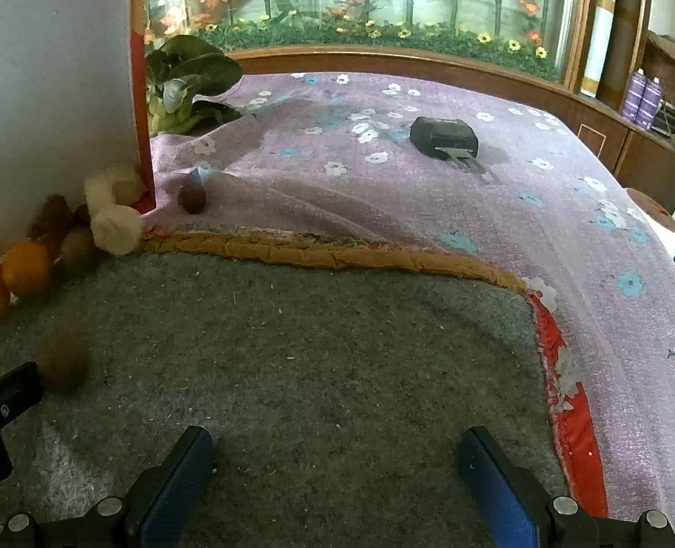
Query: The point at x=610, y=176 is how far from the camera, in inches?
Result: Approx. 11.4 in.
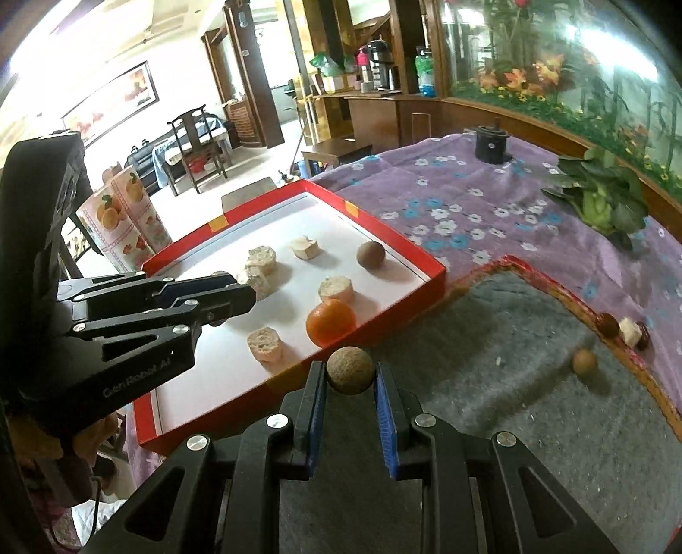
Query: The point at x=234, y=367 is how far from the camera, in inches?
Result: Approx. 7.2 in.
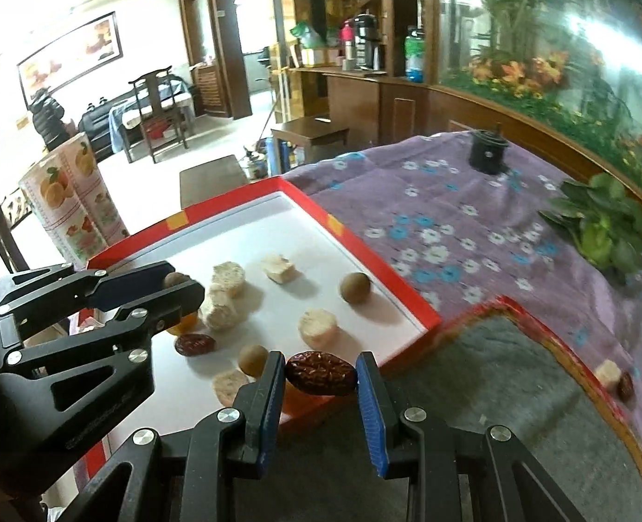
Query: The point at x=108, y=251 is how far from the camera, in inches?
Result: Approx. 10.4 in.
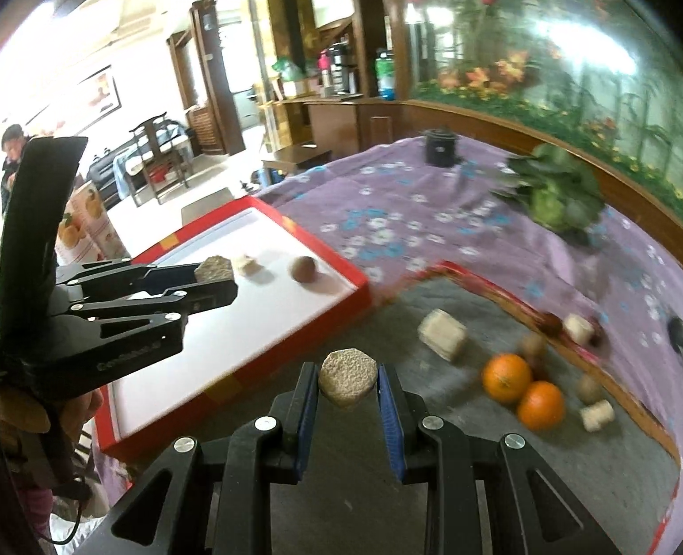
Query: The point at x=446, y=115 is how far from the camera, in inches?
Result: Approx. 42.3 in.
